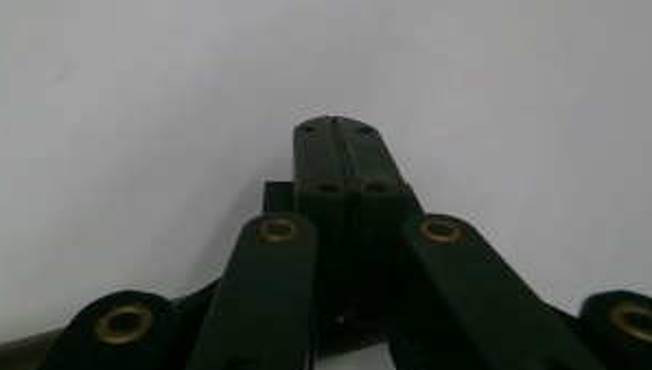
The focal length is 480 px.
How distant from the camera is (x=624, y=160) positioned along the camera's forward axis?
0.132 metres

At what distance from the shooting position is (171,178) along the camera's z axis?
0.395 ft

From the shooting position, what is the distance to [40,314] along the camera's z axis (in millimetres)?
107

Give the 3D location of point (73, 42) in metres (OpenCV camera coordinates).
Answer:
(-0.074, -0.042, 0.132)

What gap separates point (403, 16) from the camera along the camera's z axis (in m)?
0.143

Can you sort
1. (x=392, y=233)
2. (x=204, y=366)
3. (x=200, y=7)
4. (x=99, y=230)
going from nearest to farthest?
(x=204, y=366), (x=392, y=233), (x=99, y=230), (x=200, y=7)

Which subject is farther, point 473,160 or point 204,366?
point 473,160

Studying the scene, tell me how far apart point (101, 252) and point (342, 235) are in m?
0.066

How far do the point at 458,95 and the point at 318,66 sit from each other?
4.0cm

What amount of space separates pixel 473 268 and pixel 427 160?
65 millimetres

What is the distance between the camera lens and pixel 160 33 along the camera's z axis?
13.5 centimetres

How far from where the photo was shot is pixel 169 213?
0.117 m

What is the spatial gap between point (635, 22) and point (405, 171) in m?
0.091

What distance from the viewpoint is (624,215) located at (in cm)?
12.6

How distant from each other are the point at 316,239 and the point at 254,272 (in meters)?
0.011

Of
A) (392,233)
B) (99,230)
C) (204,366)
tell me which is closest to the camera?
(204,366)

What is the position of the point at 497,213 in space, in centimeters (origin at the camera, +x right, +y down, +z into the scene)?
(4.3, 0.7, 12.4)

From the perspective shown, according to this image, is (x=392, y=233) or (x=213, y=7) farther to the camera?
(x=213, y=7)

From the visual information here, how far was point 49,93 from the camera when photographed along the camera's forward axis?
0.414ft

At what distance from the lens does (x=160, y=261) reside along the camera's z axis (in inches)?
4.45

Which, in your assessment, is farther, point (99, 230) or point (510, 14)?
point (510, 14)

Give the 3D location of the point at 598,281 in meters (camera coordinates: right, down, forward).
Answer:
(0.066, 0.023, 0.120)
